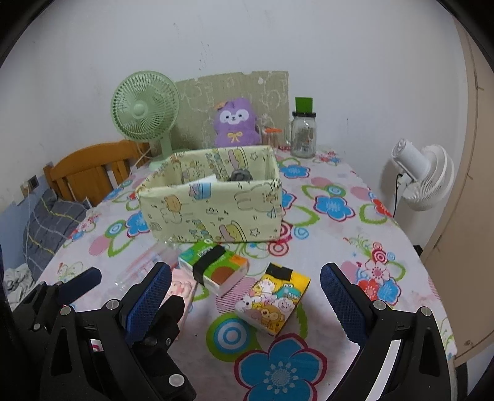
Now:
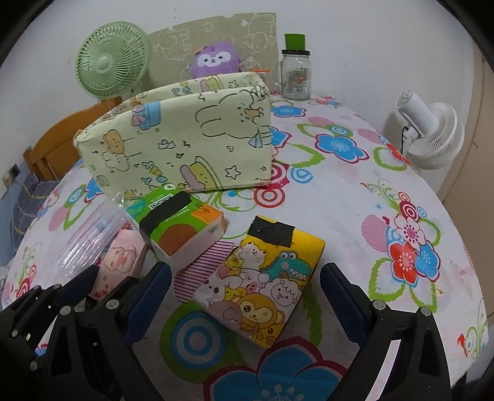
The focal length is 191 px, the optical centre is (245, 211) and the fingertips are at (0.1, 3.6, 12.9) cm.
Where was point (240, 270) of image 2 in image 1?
[261, 293]
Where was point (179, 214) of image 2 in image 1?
[220, 260]
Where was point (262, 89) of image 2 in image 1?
[278, 182]
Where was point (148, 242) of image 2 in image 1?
[200, 278]
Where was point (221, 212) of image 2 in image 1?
[247, 259]
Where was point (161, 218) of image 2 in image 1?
[209, 262]
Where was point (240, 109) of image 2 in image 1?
[263, 194]
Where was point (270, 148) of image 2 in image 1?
[280, 216]
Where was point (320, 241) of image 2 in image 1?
[307, 278]
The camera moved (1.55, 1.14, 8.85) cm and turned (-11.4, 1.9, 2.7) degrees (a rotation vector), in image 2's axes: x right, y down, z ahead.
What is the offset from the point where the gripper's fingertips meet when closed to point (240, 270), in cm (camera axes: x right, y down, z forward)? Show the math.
Same point in image 1: (261, 293)
Lens distortion: too large to triangulate
Estimated depth: about 10.4 cm
Right of the camera = (x - centre x) * depth / focal length = (240 - 245) * 10.4 / 191 = -0.3 cm
Down from the camera = (y - centre y) * depth / focal length = (270 - 211) * 10.4 / 191 = 3.2 cm
From the fingertips = (right, down, depth) - fingertips = (-0.3, 3.2, 10.4) - (0.1, 3.6, 12.9) = (-0.4, -0.4, -2.5) cm
Between the fingers? yes
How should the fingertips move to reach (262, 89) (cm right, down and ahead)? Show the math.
Same point in image 1: (278, 182)
Lens distortion: too large to triangulate
Estimated depth: about 11.7 cm
Right of the camera: about 1.3 cm
Down from the camera: about -8.8 cm
From the fingertips = (right, down, depth) - fingertips = (1.3, -8.8, 11.7) - (0.1, 3.6, 12.9) = (1.2, -12.4, -1.2) cm
Between the fingers? no
